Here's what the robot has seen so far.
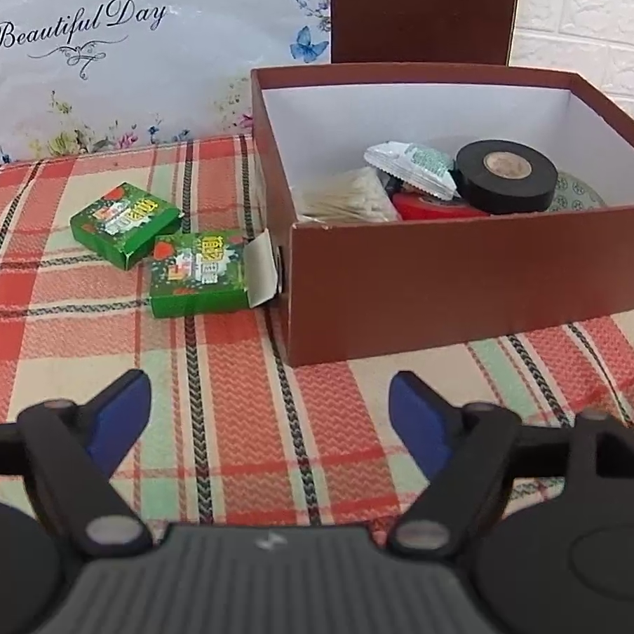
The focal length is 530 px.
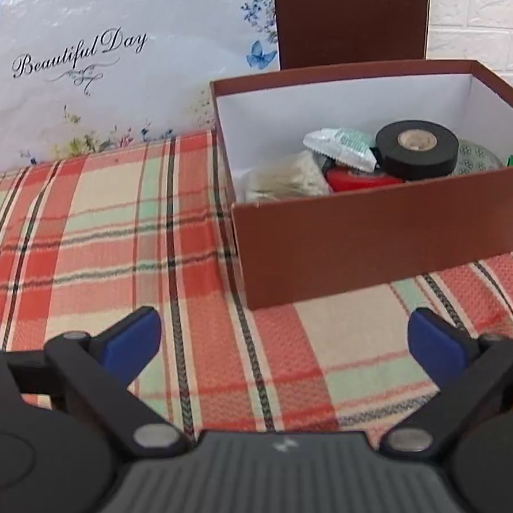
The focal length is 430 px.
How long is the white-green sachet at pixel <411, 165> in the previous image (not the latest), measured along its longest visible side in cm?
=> 6.3
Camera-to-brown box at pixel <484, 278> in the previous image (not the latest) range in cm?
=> 25.9
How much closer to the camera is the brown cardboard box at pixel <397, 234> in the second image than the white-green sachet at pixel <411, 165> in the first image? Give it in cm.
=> 6.7
